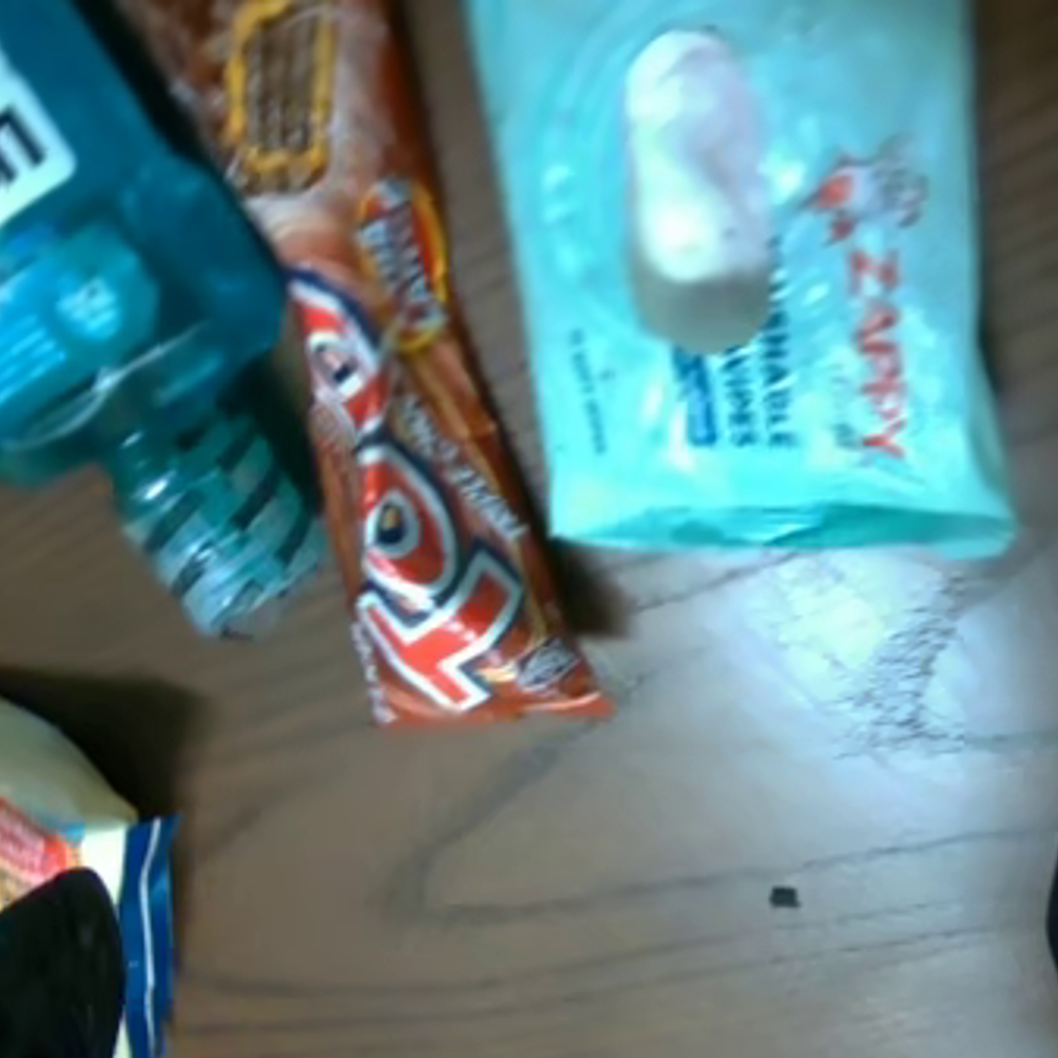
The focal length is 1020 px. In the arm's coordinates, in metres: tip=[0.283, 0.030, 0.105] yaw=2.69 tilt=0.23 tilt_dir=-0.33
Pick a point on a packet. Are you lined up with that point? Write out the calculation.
Packet: at (767, 284)
Where the gripper would land: (680, 525)
Error right in the image ~ 0.012 m
Error up in the image ~ 0.045 m
Image right, in the arm's axes = (cos(yaw), sin(yaw)) = (cos(2.69), sin(2.69)) = (-0.900, 0.436)
Image up, in the arm's axes = (-sin(yaw), cos(yaw)) = (-0.436, -0.900)
Move = error right * image right + error up * image up = 0.012 * (-0.900, 0.436) + 0.045 * (-0.436, -0.900) = (-0.030, -0.035) m
New position = tip + move = (0.283, 0.030) + (-0.030, -0.035) = (0.253, -0.005) m
Length of the move = sqrt((-0.030)**2 + (-0.035)**2) = 0.046 m
Lined up (within 0.02 m)? 0.046 >= 0.02, so no
